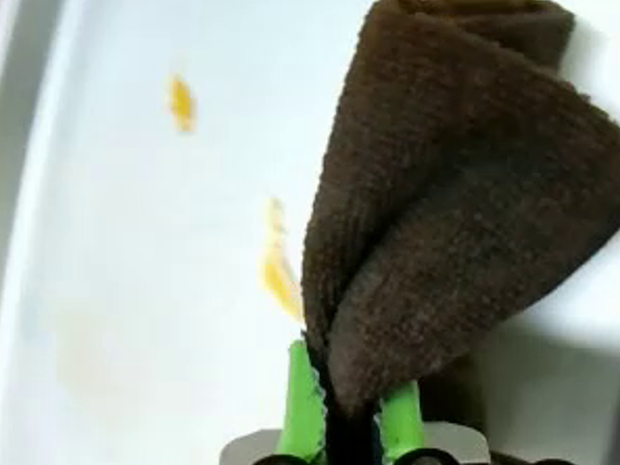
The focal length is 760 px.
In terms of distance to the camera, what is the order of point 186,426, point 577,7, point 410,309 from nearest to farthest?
point 410,309
point 577,7
point 186,426

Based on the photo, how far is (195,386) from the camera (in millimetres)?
294

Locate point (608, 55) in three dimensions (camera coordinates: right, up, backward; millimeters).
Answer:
(93, 54, -219)

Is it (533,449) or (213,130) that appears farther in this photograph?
(213,130)

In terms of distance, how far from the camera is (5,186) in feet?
1.08

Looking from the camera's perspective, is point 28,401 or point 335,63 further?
point 28,401

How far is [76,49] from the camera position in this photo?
0.33 metres

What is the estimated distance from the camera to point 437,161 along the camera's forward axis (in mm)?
127

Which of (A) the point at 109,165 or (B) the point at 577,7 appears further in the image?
(A) the point at 109,165

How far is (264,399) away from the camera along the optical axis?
279 millimetres

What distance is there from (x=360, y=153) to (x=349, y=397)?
41 mm

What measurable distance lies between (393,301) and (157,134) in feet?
0.65

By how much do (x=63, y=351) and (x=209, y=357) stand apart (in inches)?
3.15

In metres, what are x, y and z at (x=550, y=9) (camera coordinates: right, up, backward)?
(0.072, 0.066, -0.213)

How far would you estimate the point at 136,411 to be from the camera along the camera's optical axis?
308 mm

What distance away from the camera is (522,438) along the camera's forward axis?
0.23 metres

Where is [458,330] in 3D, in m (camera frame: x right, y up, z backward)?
(0.025, -0.017, -0.129)

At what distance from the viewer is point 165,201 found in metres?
0.30

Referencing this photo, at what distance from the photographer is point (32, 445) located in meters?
0.34

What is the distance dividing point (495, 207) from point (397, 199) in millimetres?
17

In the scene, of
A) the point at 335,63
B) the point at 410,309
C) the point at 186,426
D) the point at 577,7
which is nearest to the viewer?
the point at 410,309

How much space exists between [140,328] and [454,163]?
0.681ft

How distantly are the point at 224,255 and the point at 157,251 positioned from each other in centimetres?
3.2
